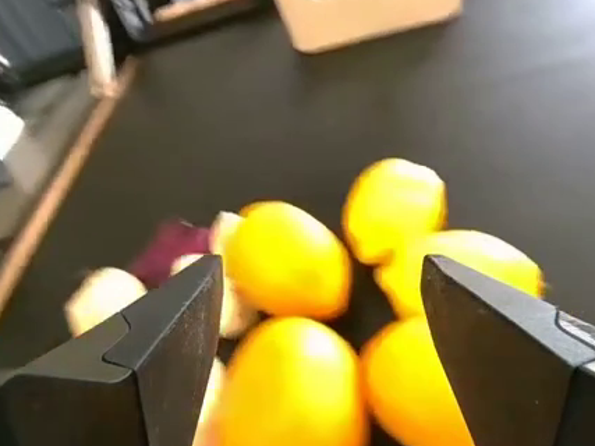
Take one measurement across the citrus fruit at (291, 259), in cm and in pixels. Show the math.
True size ≈ 7.2 cm
Edge pixels: (222, 253), (351, 265)
Apparent size = √((351 - 222)² + (265 - 253)²) = 130 px
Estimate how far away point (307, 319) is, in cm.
21.3
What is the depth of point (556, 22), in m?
0.42
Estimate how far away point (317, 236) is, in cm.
23.8
